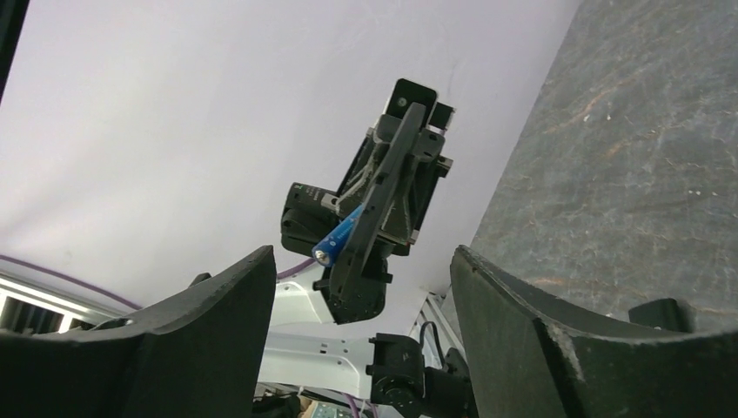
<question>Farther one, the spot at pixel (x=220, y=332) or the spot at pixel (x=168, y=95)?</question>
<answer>Seen from the camera, of the spot at pixel (x=220, y=332) and the spot at pixel (x=168, y=95) the further one is the spot at pixel (x=168, y=95).</answer>
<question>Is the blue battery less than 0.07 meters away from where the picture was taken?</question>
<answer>no</answer>
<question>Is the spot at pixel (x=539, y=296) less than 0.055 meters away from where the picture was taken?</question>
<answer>no</answer>
